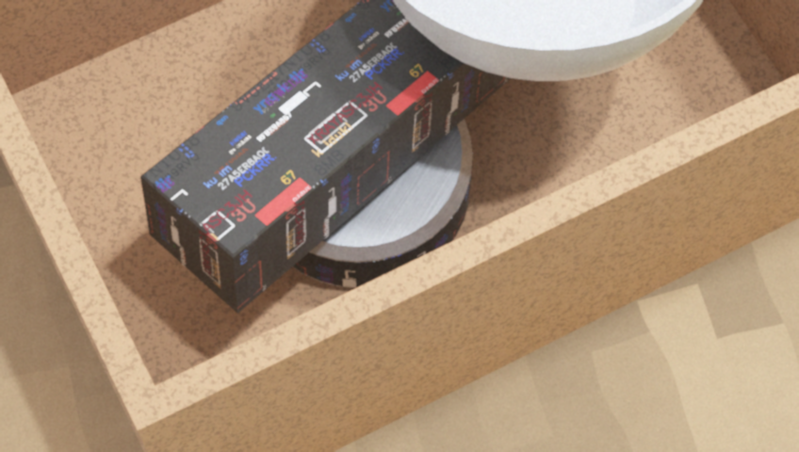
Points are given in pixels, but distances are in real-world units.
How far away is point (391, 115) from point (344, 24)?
4.2 cm

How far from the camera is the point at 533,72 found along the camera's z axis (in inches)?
23.83

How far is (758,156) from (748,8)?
130 mm

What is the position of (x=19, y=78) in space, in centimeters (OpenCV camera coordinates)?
(-15.0, -5.8, 72.9)

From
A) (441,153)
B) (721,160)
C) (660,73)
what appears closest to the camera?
(721,160)

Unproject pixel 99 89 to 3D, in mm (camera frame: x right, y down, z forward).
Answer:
(-119, -54, 737)

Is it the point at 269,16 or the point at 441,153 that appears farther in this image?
the point at 269,16

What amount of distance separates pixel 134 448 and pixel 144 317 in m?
0.050

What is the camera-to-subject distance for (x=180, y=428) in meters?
0.577

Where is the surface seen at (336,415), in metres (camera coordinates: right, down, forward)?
(-0.022, 0.066, 0.645)

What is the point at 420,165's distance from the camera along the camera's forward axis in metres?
0.685

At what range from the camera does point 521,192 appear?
71.9cm

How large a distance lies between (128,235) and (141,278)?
1.9 cm

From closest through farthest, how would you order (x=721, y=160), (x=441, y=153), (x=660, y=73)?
1. (x=721, y=160)
2. (x=441, y=153)
3. (x=660, y=73)

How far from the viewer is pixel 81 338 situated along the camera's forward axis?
0.699 meters

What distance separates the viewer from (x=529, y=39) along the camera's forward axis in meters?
0.650

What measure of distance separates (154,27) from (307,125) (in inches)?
5.30

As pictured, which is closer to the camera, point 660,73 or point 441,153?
point 441,153

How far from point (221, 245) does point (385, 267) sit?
0.090m

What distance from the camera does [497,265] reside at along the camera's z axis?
1.939 feet

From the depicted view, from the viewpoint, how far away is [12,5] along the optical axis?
68.3cm

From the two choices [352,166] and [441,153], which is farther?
[441,153]

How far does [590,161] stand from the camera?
2.377 ft
